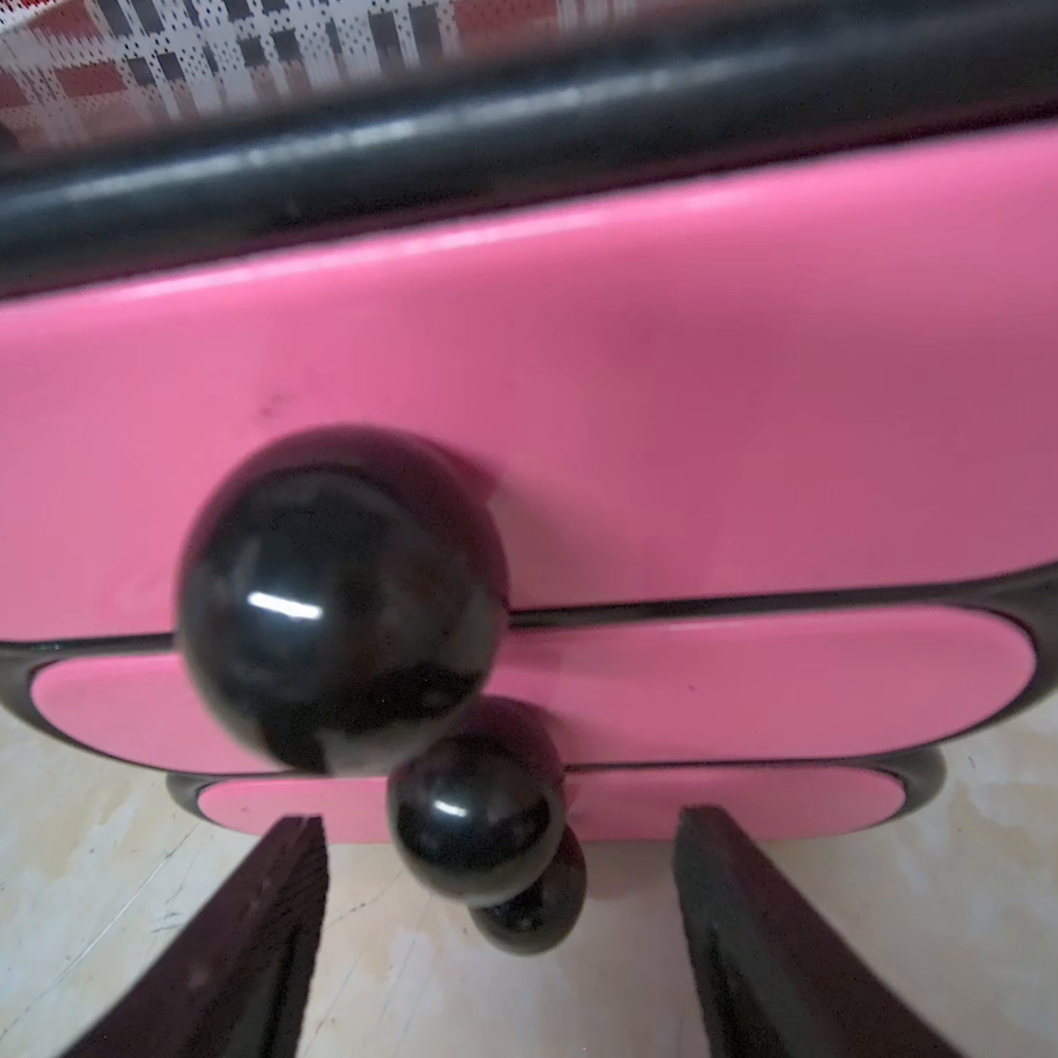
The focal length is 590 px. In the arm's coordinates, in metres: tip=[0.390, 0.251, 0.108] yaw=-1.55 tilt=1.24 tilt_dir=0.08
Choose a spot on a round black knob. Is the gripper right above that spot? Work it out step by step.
Round black knob: at (279, 592)
Spot straight below the gripper: (497, 859)
Gap right in the image ≈ -0.007 m
Gap up in the image ≈ 0.002 m
Image right, in the arm's axes = (cos(yaw), sin(yaw)) = (cos(-1.55), sin(-1.55)) = (0.021, -1.000)
Image up, in the arm's axes = (-sin(yaw), cos(yaw)) = (1.000, 0.021)
Move = gap right · image right + gap up · image up = -0.007 · (0.021, -1.000) + 0.002 · (1.000, 0.021) = (0.002, 0.007) m
New position = tip + move = (0.390, 0.251) + (0.002, 0.007) = (0.392, 0.258) m
Length of the move = √(0.002² + 0.007²) = 0.007 m
Lined up (within 0.02 m)? 0.007 < 0.02, so yes
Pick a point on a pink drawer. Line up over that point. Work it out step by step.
Pink drawer: at (884, 677)
Spot straight below the gripper: (497, 859)
Gap right in the image ≈ 0.064 m
Gap up in the image ≈ 0.020 m
Image right, in the arm's axes = (cos(yaw), sin(yaw)) = (cos(-1.55), sin(-1.55)) = (0.021, -1.000)
Image up, in the arm's axes = (-sin(yaw), cos(yaw)) = (1.000, 0.021)
Move = gap right · image right + gap up · image up = 0.064 · (0.021, -1.000) + 0.020 · (1.000, 0.021) = (0.021, -0.064) m
New position = tip + move = (0.390, 0.251) + (0.021, -0.064) = (0.411, 0.187) m
Length of the move = √(0.021² + (-0.064)²) = 0.067 m
Lined up already (within 0.02 m)? 0.067 ≥ 0.02, so no
